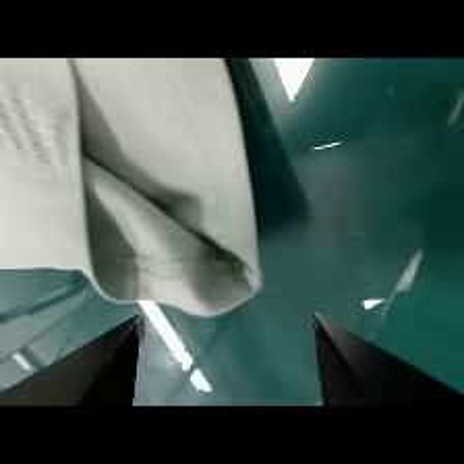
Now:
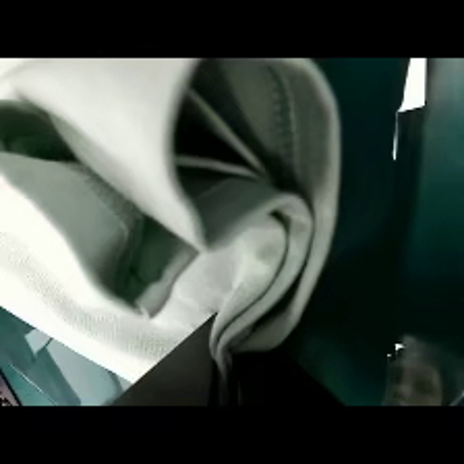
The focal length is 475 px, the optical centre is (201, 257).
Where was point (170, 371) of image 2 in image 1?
on the gripper
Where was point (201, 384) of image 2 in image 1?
on the gripper
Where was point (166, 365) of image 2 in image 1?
on the gripper
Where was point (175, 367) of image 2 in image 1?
on the gripper
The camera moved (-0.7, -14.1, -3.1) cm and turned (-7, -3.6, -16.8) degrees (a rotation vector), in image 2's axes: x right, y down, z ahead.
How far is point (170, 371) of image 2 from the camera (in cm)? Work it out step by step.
In image 1: it moves with the camera, so can't triangulate
Depth ≈ 12.1 cm
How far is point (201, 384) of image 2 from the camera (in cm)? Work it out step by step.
In image 1: it moves with the camera, so can't triangulate
Depth ≈ 11.7 cm
